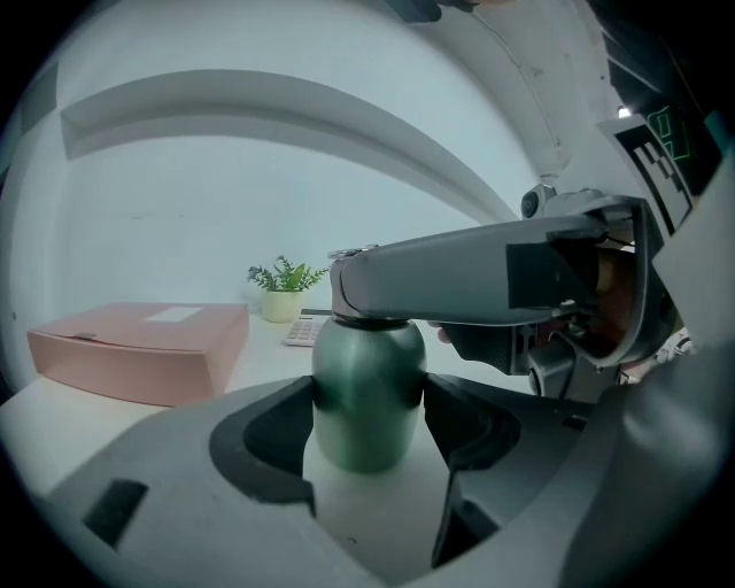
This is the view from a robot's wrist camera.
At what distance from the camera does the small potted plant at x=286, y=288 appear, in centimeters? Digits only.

43.4

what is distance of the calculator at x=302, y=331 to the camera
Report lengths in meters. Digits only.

0.309

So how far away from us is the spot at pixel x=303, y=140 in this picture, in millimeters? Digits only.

458

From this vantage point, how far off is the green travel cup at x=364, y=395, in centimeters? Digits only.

5.7

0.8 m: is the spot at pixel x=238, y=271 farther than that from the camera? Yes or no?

No

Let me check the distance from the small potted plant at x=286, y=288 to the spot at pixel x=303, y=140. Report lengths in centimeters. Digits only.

51.0

